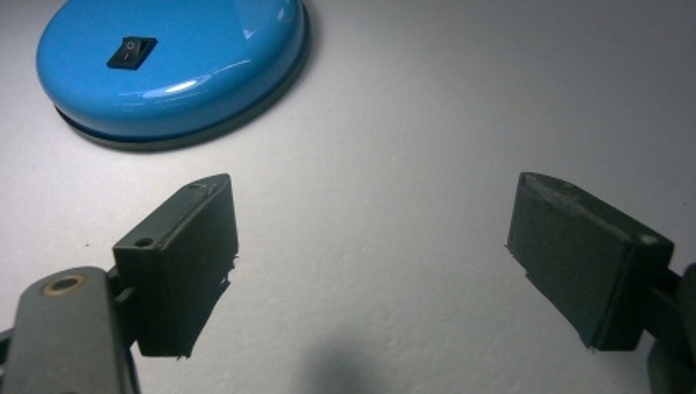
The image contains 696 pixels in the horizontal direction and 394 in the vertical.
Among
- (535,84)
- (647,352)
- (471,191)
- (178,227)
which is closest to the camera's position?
(178,227)

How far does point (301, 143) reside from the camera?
16.2cm

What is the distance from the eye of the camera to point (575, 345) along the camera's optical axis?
11.3cm

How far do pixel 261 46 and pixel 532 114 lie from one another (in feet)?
0.423

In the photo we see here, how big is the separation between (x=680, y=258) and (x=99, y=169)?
23.7 centimetres

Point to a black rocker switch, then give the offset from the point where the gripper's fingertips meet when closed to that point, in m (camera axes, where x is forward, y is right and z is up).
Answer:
[130,51], offset (0.051, -0.109, 0.073)

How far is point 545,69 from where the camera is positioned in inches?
6.95

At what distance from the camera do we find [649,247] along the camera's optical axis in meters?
0.061

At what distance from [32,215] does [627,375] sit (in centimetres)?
23.0

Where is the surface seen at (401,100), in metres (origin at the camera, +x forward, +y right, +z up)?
(0.171, 0.026, 0.046)

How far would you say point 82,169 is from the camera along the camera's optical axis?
0.163m

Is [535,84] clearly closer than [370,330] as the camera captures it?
No

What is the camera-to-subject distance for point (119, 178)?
15.9cm

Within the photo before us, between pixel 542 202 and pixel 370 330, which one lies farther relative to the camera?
pixel 370 330

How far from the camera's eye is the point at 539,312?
0.119 metres

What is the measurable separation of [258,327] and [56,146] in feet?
0.458

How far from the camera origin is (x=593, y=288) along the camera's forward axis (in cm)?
6.9

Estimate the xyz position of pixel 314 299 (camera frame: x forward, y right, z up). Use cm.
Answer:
(12.6, -1.2, -3.6)
